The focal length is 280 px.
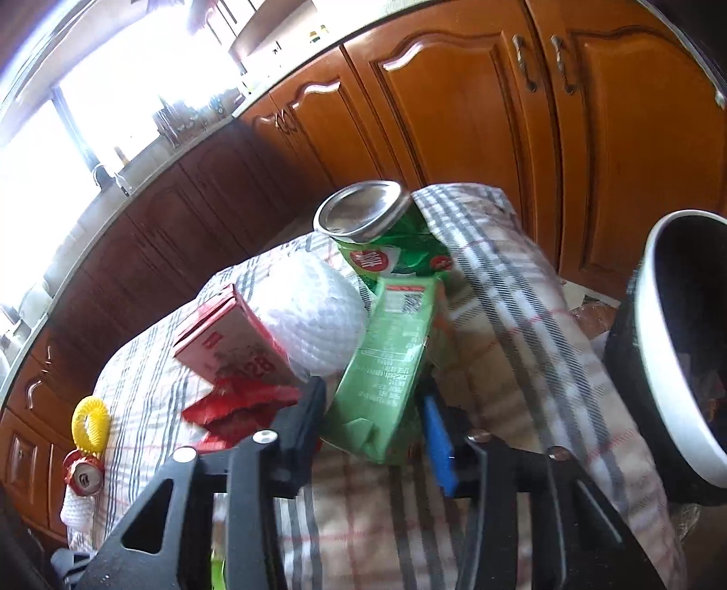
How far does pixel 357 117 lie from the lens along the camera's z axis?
65.1 centimetres

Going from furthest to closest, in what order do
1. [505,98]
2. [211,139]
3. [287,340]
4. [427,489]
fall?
[211,139], [505,98], [287,340], [427,489]

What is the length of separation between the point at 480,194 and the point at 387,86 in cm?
48.5

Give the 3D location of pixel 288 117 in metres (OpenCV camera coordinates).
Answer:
(-0.294, -0.711, 0.813)

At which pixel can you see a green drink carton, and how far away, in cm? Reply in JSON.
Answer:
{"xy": [386, 359], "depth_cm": 11.3}

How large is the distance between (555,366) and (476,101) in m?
0.551

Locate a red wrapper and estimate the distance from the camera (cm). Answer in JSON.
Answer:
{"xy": [236, 404], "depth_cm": 11.1}

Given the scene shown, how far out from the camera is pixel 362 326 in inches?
6.56

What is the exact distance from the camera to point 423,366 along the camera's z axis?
11.4 centimetres

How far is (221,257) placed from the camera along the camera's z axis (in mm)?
1290

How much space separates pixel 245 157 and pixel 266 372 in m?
1.411

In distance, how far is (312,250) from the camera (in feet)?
0.932

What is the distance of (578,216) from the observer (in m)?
0.449

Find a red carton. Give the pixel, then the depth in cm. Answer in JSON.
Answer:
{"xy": [227, 345], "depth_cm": 13.3}

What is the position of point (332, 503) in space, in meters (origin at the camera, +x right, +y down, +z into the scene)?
(-0.019, 0.103, 0.123)

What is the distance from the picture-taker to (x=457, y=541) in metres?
0.090

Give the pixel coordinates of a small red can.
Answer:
(84, 474)

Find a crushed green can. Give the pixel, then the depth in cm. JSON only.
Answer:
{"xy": [386, 236], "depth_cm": 12.5}

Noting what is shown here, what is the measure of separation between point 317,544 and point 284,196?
1.535 m

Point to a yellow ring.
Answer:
(91, 422)

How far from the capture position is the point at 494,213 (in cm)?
22.2

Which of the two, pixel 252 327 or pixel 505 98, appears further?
pixel 505 98

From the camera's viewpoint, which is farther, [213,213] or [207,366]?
[213,213]
